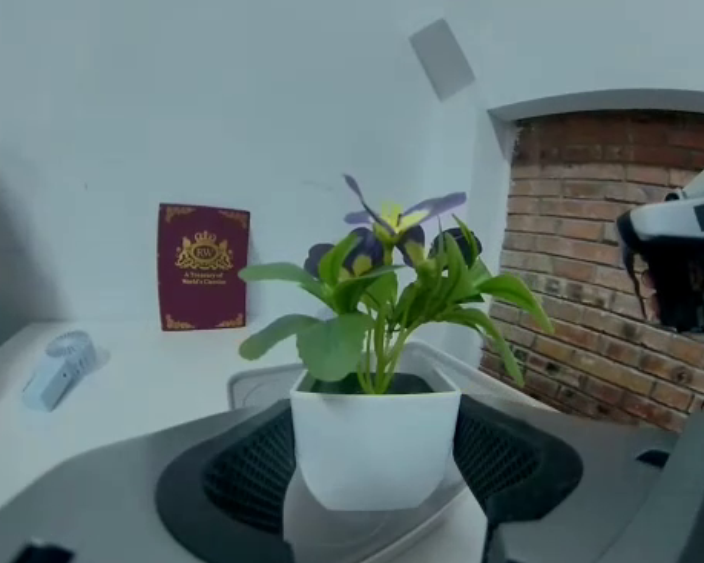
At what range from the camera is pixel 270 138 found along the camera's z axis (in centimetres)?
42.8

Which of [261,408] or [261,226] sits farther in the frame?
[261,226]

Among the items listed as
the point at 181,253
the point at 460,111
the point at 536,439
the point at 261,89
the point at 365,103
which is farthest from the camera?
the point at 460,111

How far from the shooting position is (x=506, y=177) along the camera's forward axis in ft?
2.016

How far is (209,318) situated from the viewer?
38.6cm

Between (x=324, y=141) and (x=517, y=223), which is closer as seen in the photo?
(x=324, y=141)

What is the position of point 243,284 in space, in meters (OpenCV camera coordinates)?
(-0.201, 0.005, 0.410)

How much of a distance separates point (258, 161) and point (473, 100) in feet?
2.026

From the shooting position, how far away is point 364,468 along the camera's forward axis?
0.073 meters

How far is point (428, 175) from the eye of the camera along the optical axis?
0.643 m

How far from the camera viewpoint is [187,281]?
35.8 centimetres

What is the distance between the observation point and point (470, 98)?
0.530 m

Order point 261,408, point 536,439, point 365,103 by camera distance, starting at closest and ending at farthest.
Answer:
point 536,439 → point 261,408 → point 365,103

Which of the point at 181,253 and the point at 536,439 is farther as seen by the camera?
the point at 181,253

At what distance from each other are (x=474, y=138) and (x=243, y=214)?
24.16 inches

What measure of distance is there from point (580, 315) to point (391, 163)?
656mm

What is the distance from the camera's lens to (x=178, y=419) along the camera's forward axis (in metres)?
0.389

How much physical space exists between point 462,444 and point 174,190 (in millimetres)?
524

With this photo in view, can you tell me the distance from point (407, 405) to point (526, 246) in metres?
0.733

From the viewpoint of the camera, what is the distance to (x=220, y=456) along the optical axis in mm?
45

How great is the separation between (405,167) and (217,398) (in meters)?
0.734

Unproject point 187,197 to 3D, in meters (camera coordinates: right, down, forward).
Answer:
(-0.309, -0.158, 0.376)

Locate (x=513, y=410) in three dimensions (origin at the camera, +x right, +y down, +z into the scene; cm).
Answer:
(5.1, 4.1, 5.8)
